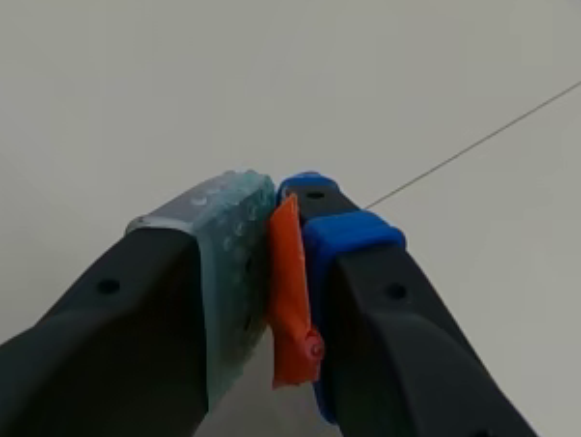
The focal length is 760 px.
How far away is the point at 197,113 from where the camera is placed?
0.346m

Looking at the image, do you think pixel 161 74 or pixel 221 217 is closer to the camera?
pixel 221 217

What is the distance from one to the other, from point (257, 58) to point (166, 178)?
0.281 feet

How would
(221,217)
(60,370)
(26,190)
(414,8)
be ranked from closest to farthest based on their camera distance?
(60,370) → (221,217) → (26,190) → (414,8)

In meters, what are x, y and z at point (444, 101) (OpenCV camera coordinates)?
(0.078, -0.059, 0.377)

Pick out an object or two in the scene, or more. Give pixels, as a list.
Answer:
- orange handle (290, 302)

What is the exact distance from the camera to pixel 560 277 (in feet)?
1.076

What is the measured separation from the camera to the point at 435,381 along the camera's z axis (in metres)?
0.073

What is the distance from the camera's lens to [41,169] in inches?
12.39

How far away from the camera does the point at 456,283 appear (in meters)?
0.318

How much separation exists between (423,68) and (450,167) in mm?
64

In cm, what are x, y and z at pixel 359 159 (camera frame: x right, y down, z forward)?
(3.2, -2.7, 34.6)

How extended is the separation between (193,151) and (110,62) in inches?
2.46

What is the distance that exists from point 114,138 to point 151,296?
0.816 feet

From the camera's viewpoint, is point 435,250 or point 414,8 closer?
point 435,250

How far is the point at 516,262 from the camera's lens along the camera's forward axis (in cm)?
32.9

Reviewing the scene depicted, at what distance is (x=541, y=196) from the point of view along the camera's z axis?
1.155 feet

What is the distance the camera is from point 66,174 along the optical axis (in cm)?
31.6
